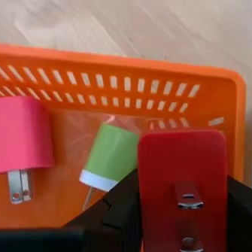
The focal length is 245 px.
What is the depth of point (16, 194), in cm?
13.1
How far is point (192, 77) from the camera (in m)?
0.114
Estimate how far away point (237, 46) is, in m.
0.176
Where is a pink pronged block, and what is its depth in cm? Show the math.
Location: (12, 135)
Endpoints: (9, 97), (17, 203)
Size in pixels = sqrt((17 - 9)^2 + (203 - 97)^2) = 106 px
Actual size ≈ 5.6 cm
Distance from the camera = focal length * actual size / size in pixels = 245 * 5.6 / 106 = 12.9 cm
